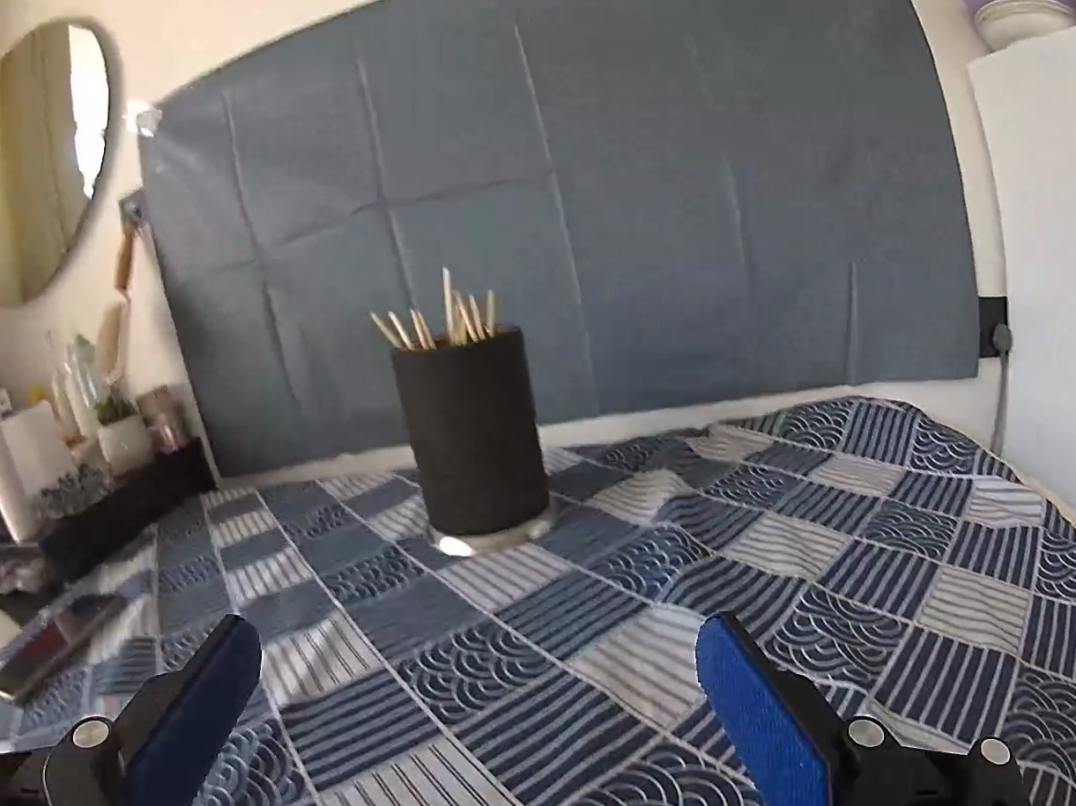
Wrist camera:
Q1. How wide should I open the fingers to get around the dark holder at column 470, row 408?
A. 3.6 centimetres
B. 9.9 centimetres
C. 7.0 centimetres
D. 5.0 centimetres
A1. B.

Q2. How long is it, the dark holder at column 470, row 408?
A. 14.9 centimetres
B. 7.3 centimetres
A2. A.

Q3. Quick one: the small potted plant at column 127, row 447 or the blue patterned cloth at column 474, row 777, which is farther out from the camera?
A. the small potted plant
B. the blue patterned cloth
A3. A.

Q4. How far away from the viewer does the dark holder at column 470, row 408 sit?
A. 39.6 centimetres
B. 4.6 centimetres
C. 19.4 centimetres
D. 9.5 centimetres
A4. A.

